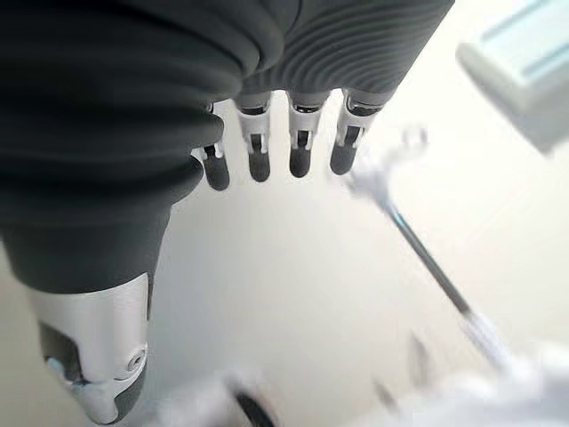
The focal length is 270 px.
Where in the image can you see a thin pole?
(427, 258)

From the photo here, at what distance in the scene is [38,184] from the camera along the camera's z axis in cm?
4.7
